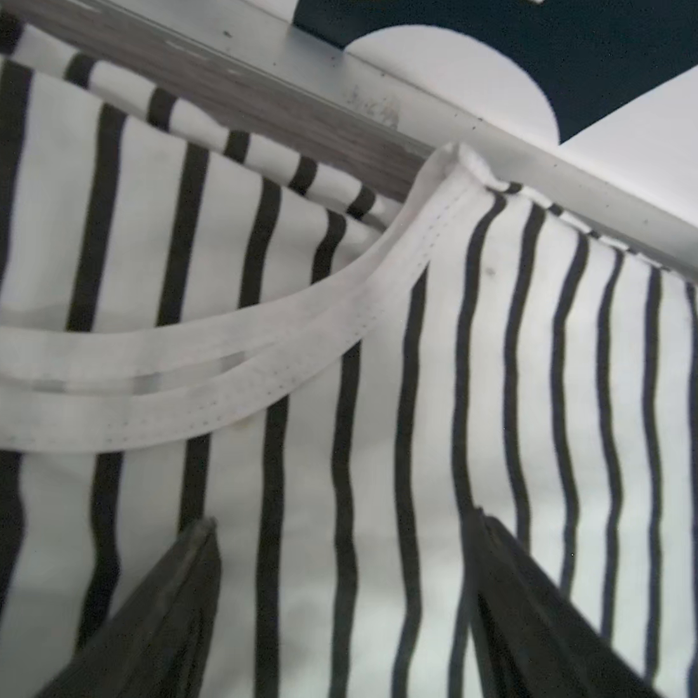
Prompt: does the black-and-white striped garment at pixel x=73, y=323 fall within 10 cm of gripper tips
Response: Yes

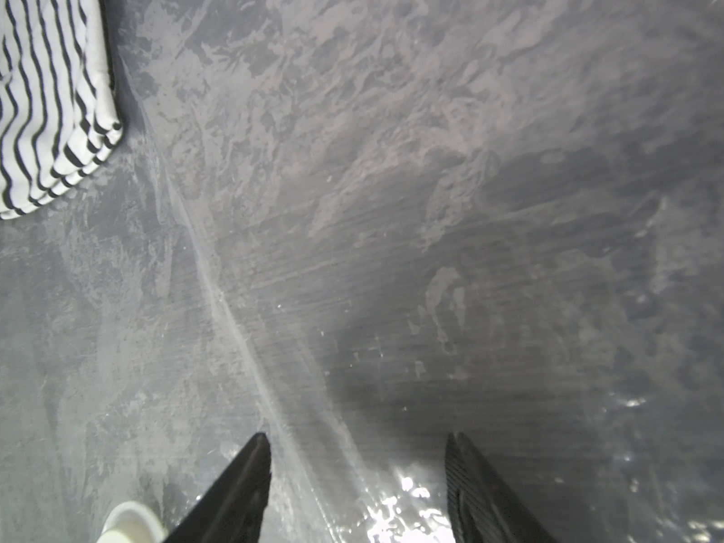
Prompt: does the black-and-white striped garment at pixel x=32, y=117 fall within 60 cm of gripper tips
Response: Yes

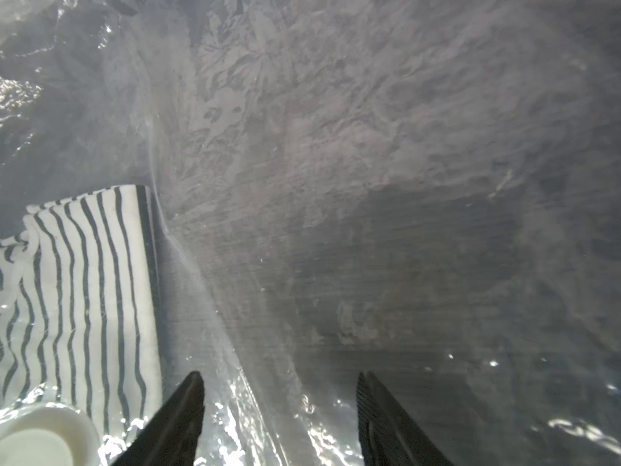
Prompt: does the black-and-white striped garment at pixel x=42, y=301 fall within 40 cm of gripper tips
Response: Yes

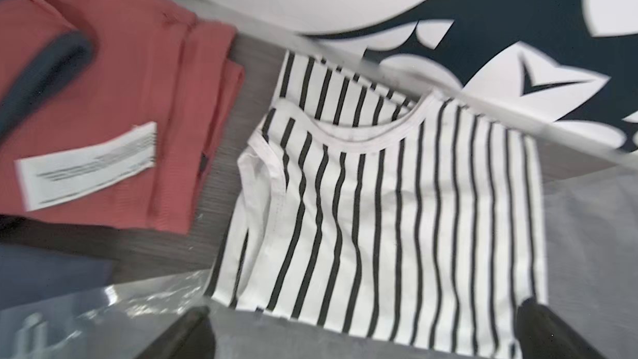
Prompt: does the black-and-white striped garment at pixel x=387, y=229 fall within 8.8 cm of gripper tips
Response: No

